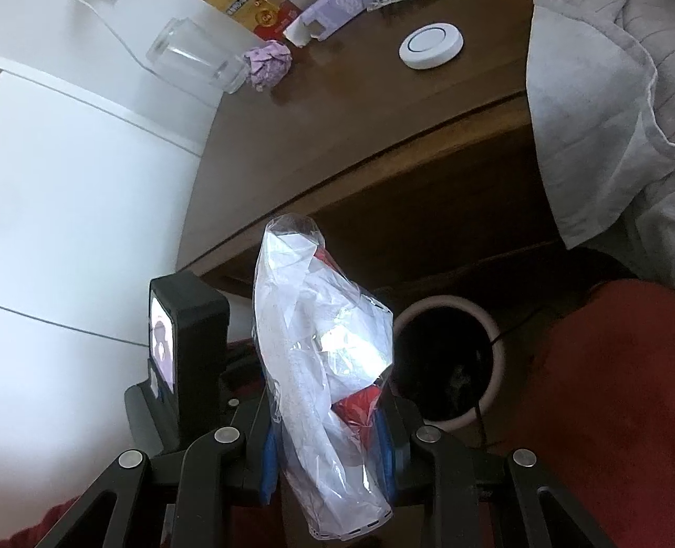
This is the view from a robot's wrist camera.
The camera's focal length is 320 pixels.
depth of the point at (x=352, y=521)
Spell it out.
three inches
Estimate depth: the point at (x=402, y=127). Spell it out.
seven inches
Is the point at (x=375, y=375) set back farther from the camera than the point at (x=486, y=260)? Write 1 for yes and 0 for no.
0
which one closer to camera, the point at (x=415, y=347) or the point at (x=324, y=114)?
the point at (x=324, y=114)
